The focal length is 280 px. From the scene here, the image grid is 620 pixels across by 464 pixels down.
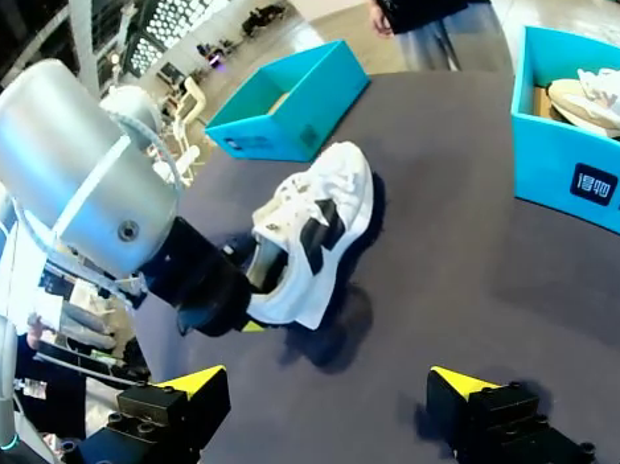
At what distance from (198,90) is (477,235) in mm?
3295

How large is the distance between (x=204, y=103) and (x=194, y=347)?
3.029m

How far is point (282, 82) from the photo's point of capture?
83.1 cm

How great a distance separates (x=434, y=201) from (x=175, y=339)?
61.9 cm

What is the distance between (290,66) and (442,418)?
0.876 m

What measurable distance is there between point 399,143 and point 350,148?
0.137 meters

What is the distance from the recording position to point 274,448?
313mm

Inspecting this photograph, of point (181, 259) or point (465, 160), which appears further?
point (465, 160)

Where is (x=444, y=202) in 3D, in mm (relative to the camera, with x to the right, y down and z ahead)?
(191, -46, 364)

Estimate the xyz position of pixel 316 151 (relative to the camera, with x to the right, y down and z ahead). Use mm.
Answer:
(13, -177, 592)

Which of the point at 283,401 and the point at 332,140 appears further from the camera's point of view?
the point at 332,140

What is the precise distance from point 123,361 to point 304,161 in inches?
109.01

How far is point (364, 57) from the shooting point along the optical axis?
2560 mm

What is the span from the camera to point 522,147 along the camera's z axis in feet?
0.750

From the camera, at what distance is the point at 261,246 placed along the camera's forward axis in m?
0.324

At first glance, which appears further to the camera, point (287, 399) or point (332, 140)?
point (332, 140)

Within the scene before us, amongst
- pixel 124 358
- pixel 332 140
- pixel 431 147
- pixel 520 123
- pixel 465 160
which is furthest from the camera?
pixel 124 358

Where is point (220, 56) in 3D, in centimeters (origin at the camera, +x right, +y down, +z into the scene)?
(-250.2, -490.1, 626.6)

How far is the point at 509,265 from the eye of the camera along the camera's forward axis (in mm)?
270

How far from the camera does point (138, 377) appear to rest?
6.230ft

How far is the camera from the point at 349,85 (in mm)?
604

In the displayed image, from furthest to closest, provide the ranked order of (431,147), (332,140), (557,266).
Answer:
(332,140) > (431,147) > (557,266)

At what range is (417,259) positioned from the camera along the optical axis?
1.136ft
